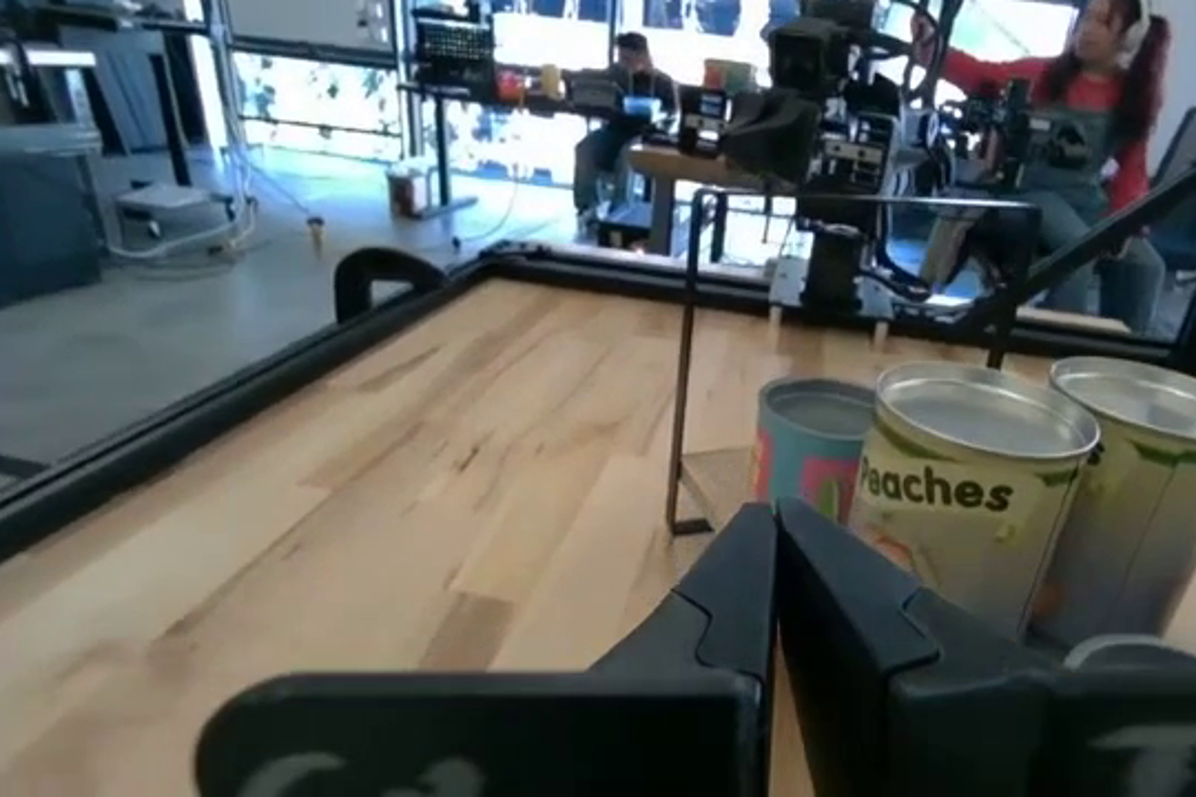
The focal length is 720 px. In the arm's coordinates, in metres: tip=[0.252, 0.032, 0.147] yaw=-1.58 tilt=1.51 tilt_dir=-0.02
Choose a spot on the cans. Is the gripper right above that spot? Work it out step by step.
Cans: pixel (973, 499)
Going straight down, the gripper lands: below the picture
Gap right in the picture ≈ 0.074 m
Gap up in the picture ≈ 0.090 m
Picture right, in the arm's axes = (cos(yaw), sin(yaw)) = (cos(-1.58), sin(-1.58)) = (-0.009, -1.000)
Picture up, in the arm's axes = (-sin(yaw), cos(yaw)) = (1.000, -0.009)
Move = gap right · picture right + gap up · picture up = 0.074 · (-0.009, -1.000) + 0.090 · (1.000, -0.009) = (0.089, -0.075) m
Goal = tip + move = (0.252, 0.032) + (0.089, -0.075) = (0.341, -0.043) m
Distance to move = √(0.089² + (-0.075)²) = 0.116 m
Lined up (within 0.02 m)? 0.116 ≥ 0.02, so no
